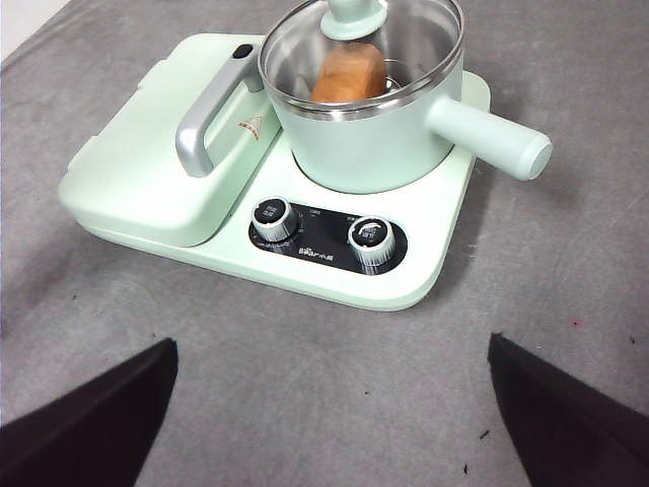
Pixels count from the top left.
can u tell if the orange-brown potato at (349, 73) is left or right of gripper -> For the orange-brown potato at (349, 73), it's right.
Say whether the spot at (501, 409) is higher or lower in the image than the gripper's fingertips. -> The spot at (501, 409) is lower in the image.
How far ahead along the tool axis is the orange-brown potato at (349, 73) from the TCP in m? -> Estimated 0.260 m.
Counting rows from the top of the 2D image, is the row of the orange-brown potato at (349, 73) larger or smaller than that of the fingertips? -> The row number is smaller for the orange-brown potato at (349, 73).
